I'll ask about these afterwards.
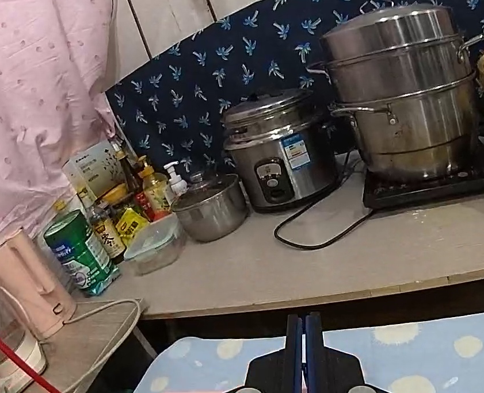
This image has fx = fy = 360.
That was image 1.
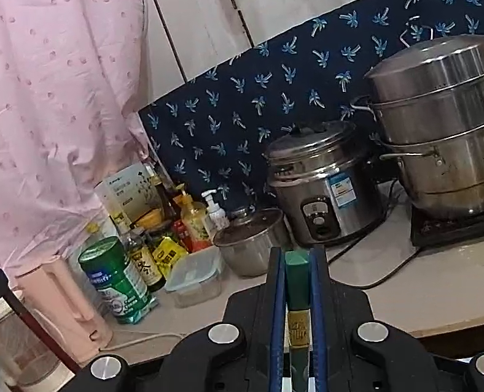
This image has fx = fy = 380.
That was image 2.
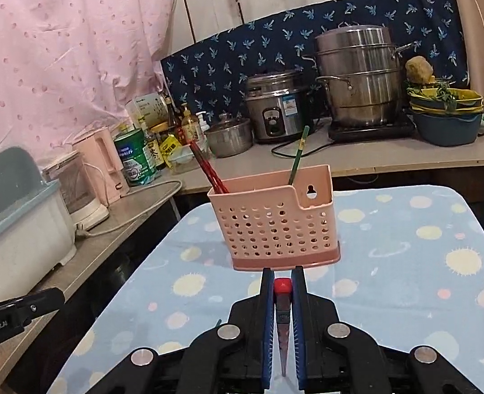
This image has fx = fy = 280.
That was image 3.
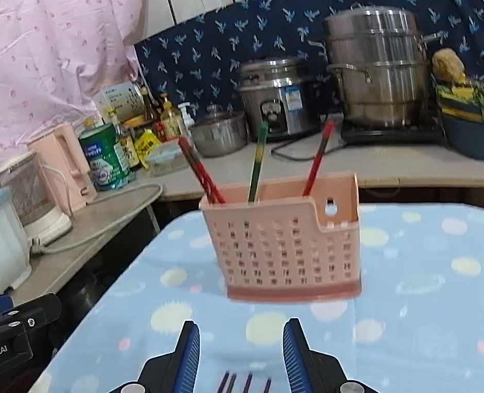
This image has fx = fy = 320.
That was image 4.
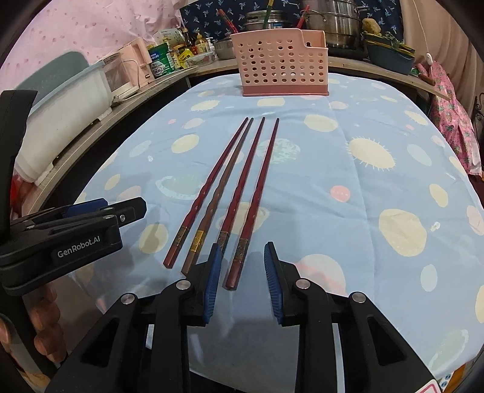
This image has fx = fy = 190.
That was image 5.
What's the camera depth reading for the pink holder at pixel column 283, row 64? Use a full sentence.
The pink holder at pixel column 283, row 64 is at a depth of 28.0 centimeters.
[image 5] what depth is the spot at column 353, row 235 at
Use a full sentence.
Seen from the camera, the spot at column 353, row 235 lies at a depth of 13.0 centimeters.
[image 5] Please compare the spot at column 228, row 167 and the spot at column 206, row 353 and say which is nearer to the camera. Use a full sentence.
Out of the spot at column 228, row 167 and the spot at column 206, row 353, closest to the camera is the spot at column 206, row 353.
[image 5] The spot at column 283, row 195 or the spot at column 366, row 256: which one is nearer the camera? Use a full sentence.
Between the spot at column 283, row 195 and the spot at column 366, row 256, the one more in the foreground is the spot at column 366, row 256.
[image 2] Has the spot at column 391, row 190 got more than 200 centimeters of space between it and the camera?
no
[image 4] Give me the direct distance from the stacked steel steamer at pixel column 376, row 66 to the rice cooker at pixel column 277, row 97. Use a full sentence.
Measured in 3D, the distance from the stacked steel steamer at pixel column 376, row 66 to the rice cooker at pixel column 277, row 97 is 31.2 centimeters.
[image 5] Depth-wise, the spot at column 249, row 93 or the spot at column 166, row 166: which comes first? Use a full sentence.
Looking at the spot at column 249, row 93 and the spot at column 166, row 166, the camera sits closer to the spot at column 166, row 166.
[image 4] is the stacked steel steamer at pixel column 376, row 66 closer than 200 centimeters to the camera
yes
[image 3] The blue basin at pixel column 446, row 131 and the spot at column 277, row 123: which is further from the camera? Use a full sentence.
Of the blue basin at pixel column 446, row 131 and the spot at column 277, row 123, the more distant from the viewpoint is the spot at column 277, row 123.
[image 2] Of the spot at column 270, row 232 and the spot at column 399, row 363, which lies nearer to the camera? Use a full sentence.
Weighing the spot at column 270, row 232 against the spot at column 399, row 363 for camera distance, the nearer is the spot at column 399, row 363.
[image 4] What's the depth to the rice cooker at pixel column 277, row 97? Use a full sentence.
Relative to the camera, the rice cooker at pixel column 277, row 97 sits at a depth of 91.2 centimeters.
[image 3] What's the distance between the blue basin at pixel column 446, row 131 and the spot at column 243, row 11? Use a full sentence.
The blue basin at pixel column 446, row 131 and the spot at column 243, row 11 are 108.0 centimeters apart.
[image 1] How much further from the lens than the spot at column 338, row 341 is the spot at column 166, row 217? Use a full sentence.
The spot at column 166, row 217 sits deeper in the scene than the spot at column 338, row 341, by 52.8 centimeters.
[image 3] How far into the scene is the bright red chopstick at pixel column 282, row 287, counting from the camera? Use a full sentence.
Seen from the camera, the bright red chopstick at pixel column 282, row 287 lies at a depth of 11.0 centimeters.
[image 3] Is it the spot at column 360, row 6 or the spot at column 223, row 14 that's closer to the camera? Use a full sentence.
Measured from the camera, the closer of the spot at column 360, row 6 and the spot at column 223, row 14 is the spot at column 360, row 6.
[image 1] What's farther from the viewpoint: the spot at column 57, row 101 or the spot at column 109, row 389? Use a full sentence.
Of the two, the spot at column 57, row 101 and the spot at column 109, row 389, the farther is the spot at column 57, row 101.
